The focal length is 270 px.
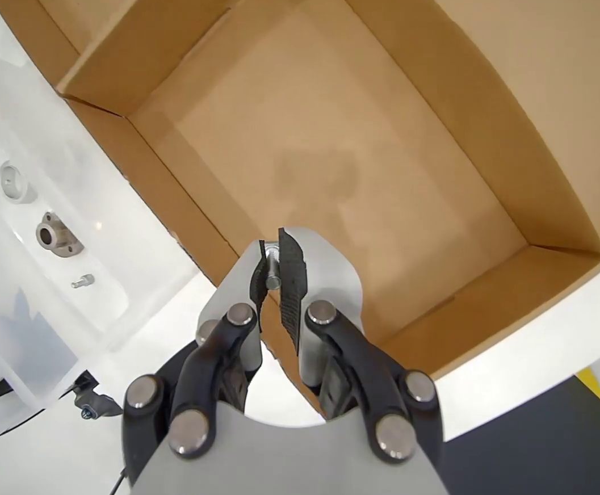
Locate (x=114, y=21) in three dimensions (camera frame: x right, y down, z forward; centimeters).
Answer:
(-12.6, -15.3, 17.0)

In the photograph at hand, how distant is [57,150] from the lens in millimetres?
275

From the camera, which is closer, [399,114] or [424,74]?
[424,74]

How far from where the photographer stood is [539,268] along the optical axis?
0.625 ft

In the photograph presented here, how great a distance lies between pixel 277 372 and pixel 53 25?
0.41m

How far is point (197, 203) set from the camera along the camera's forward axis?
0.845 feet

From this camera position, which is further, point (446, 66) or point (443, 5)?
point (446, 66)

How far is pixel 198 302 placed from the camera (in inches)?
11.42

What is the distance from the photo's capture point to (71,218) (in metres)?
0.18

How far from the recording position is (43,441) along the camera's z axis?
5.026 ft

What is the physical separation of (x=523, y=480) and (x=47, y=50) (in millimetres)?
1049

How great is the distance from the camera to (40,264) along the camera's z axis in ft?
1.03

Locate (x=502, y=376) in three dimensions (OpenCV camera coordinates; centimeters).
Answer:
(19.1, 12.2, 25.0)

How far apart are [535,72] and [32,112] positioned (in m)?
0.44

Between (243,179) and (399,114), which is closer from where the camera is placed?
(399,114)

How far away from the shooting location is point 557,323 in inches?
9.15

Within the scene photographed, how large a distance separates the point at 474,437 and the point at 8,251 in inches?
41.15

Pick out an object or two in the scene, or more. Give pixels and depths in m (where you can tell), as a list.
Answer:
- loose screw (83, 281): 0.300 m
- hub (55, 235): 0.274 m
- ring (13, 179)
- small silver screw (272, 264)
